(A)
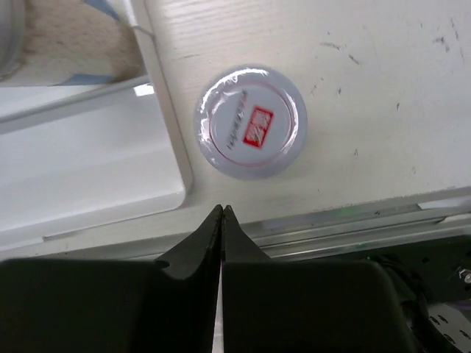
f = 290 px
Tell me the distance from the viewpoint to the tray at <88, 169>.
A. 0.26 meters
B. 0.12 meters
A. 0.26 meters
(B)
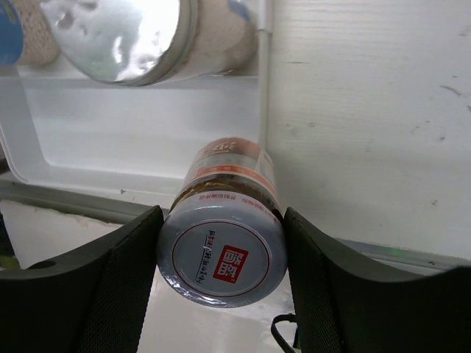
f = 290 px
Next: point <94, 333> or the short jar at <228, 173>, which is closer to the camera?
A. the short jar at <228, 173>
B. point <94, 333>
B. point <94, 333>
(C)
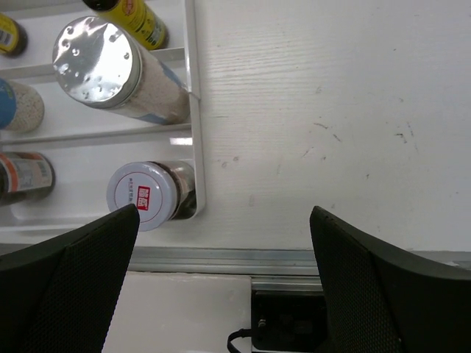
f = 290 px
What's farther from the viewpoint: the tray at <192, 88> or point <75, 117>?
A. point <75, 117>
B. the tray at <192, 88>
A. point <75, 117>
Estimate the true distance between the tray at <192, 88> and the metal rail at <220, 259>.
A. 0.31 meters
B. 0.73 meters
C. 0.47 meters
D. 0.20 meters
D. 0.20 meters
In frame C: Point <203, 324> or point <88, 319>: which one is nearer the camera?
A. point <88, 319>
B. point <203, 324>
A. point <88, 319>
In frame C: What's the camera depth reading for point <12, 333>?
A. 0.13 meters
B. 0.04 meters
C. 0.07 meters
C. 0.07 meters
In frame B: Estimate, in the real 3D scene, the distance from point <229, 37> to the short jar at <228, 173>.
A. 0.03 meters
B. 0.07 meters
B. 0.07 meters
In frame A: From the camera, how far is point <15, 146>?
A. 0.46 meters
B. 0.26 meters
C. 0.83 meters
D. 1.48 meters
B. 0.26 meters
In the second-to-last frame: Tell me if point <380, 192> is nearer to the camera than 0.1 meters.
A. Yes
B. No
B. No
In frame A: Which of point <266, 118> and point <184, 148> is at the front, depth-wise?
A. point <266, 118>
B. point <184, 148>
A. point <266, 118>
